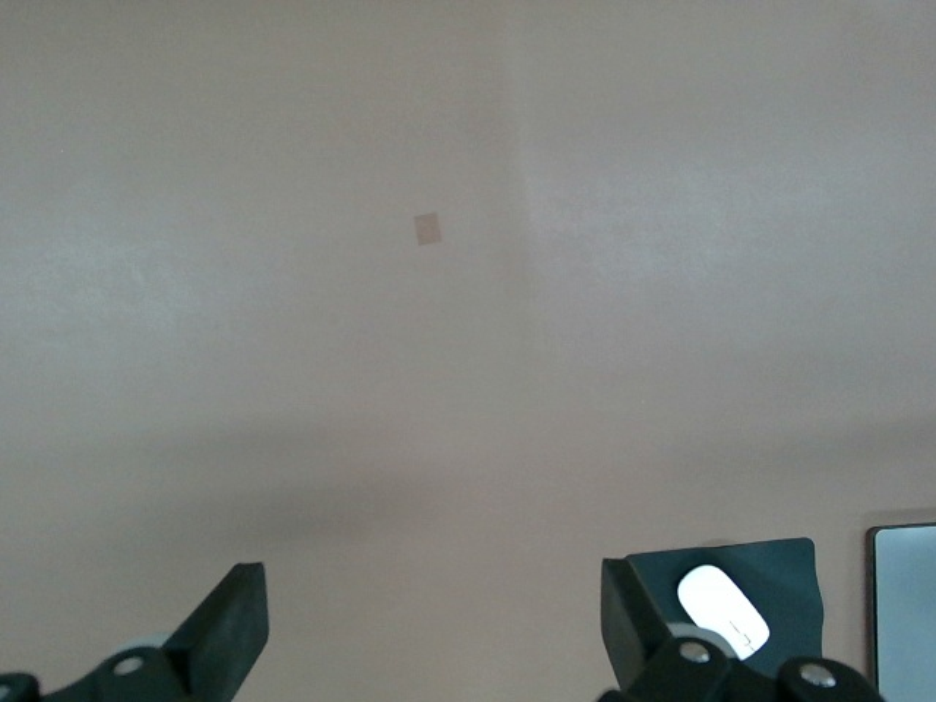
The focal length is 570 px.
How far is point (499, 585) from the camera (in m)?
0.598
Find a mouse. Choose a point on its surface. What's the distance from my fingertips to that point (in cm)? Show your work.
Where the fingertips would meet: at (437, 571), depth ≈ 16.4 cm
Mouse: at (717, 606), depth ≈ 57.8 cm
Forward = object depth - fingertip depth = 57.8 - 16.4 = 41.4 cm
Right of the fingertips ≈ 26.2 cm
Down from the fingertips ≈ 19.4 cm
Distance = √(forward² + right² + down²) = √(41.4² + 26.2² + 19.4²) = 52.7 cm
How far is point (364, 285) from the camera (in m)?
0.574
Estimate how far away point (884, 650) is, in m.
0.597
